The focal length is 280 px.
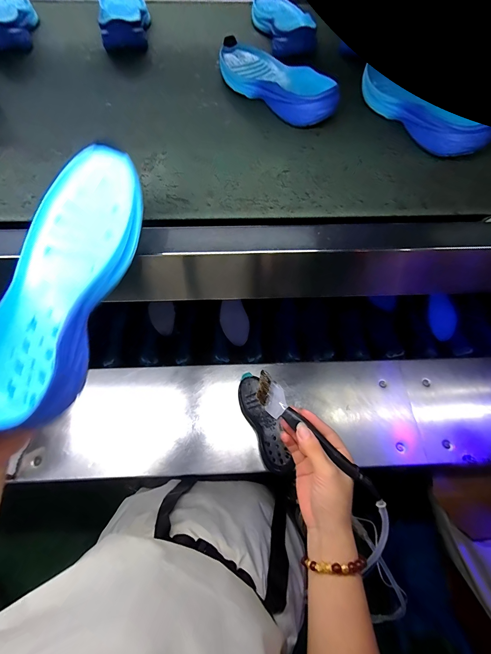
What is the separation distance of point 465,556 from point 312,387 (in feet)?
1.55

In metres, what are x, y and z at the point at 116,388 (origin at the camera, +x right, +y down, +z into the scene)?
(-0.302, 0.145, 0.648)

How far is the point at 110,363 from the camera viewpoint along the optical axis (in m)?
0.73

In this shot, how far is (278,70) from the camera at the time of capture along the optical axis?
0.47 meters

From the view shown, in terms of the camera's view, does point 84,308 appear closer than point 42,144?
Yes

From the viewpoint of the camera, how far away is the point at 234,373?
26.75 inches

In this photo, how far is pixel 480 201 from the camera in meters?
0.36

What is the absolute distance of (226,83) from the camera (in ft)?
1.57

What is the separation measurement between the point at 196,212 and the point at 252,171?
0.10 m

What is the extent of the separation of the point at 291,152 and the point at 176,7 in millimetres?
580

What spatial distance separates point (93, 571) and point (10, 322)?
23.2 cm

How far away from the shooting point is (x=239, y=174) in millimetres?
375

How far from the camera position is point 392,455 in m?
0.62

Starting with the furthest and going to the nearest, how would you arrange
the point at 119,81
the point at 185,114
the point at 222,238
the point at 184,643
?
1. the point at 119,81
2. the point at 185,114
3. the point at 222,238
4. the point at 184,643

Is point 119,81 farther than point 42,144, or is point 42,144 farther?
point 119,81

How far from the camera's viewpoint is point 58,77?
0.49 m

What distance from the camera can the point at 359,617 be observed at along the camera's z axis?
0.823 feet

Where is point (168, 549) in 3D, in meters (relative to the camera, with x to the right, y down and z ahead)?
(-0.079, 0.227, 0.283)

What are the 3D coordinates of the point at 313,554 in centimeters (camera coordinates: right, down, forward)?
(7.0, 23.4, 28.5)

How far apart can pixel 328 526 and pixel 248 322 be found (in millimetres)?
523

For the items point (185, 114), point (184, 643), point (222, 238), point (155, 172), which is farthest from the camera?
point (185, 114)

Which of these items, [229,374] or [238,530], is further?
[229,374]

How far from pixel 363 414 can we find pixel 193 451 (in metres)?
0.40
